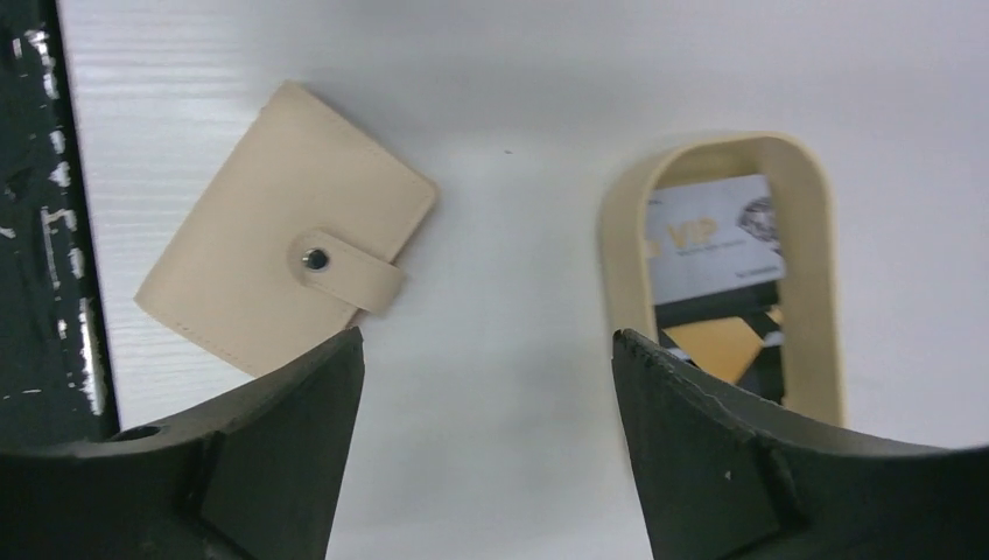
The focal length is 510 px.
Operator: Report fingertip-to-card holder @ x=273, y=267 range. Measure in centimeters. Number only.
Robot: 9.7
